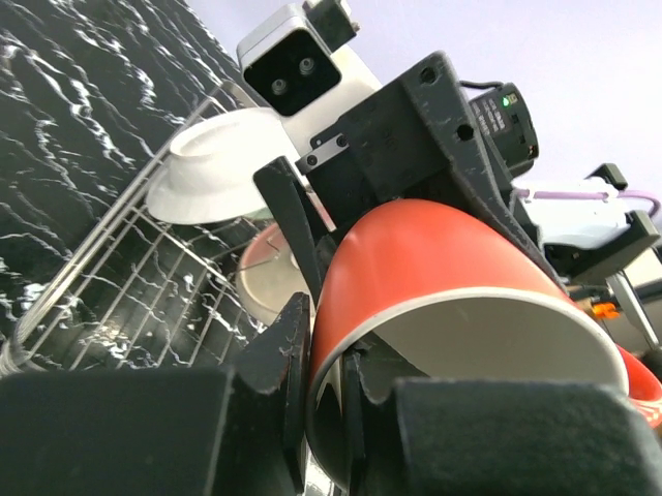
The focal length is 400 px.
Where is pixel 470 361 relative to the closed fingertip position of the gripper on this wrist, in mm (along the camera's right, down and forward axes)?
(54, 22, 3)

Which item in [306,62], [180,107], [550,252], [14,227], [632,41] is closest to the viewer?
[306,62]

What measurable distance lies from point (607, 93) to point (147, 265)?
0.819 metres

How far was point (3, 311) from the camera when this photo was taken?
0.309 m

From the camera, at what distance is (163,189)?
396 mm

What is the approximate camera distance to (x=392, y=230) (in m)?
0.131

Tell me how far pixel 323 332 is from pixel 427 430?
70mm

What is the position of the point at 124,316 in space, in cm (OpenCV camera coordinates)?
(-19.8, 6.2, 38.2)

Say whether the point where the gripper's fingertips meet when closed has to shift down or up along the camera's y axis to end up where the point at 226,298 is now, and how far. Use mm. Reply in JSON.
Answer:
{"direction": "down", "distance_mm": 37}

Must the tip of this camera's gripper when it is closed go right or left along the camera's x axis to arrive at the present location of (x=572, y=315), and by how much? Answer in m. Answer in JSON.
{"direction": "right", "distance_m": 0.057}

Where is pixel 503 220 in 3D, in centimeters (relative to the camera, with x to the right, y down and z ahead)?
(6.5, -1.2, 15.2)

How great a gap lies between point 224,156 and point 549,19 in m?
0.639

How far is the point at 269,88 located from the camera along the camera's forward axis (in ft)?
0.680

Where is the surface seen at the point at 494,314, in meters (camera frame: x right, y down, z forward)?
(0.061, 0.023, 0.150)

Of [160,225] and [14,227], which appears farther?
[160,225]

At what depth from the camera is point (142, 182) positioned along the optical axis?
0.466 m

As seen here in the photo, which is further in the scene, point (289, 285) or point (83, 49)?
point (83, 49)

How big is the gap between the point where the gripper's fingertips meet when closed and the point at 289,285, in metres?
0.289

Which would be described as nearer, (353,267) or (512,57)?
(353,267)

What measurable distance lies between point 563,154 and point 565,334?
2.712 ft

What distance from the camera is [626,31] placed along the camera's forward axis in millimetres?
667

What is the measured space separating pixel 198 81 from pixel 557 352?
66.0cm

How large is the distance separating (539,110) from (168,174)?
69.6cm

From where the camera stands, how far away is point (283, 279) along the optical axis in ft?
1.452

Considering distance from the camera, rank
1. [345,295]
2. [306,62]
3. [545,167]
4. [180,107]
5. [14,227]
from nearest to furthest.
[345,295], [306,62], [14,227], [180,107], [545,167]

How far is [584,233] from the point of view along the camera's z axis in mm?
397

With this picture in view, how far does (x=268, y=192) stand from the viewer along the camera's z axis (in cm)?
20.8
